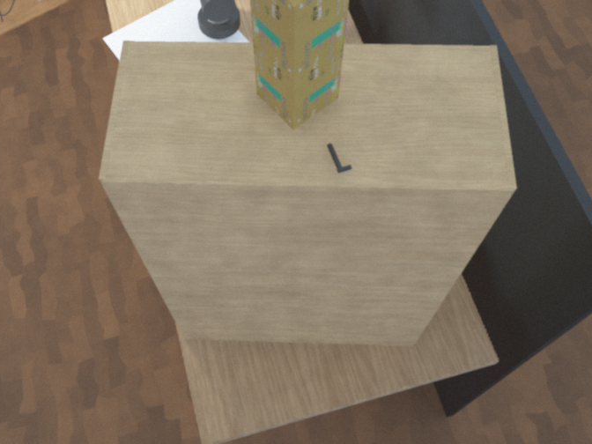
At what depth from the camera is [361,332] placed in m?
1.279

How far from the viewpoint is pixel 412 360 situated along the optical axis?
134.4 cm

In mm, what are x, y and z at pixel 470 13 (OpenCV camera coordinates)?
(318, -379, 1200)

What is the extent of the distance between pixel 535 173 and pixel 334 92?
498 mm

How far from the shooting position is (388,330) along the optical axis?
1.263m

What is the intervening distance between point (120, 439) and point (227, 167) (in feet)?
4.901

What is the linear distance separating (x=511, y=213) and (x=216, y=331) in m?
0.614

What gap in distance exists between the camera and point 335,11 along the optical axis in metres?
0.655

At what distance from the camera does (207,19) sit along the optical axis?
1.688 meters

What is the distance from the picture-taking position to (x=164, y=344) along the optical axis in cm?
211.1

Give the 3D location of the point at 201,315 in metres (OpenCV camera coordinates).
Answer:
(-0.176, 0.174, 1.209)

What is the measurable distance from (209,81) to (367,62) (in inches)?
7.91

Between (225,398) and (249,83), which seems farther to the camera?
(225,398)

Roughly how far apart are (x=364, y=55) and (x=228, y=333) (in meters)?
0.683

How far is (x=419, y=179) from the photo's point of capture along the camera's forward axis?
755mm

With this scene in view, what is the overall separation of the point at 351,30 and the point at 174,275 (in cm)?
97.2

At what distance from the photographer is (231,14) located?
1.645 m

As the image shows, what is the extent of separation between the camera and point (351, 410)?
2028mm

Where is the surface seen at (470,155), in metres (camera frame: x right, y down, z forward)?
(0.204, -0.078, 0.770)
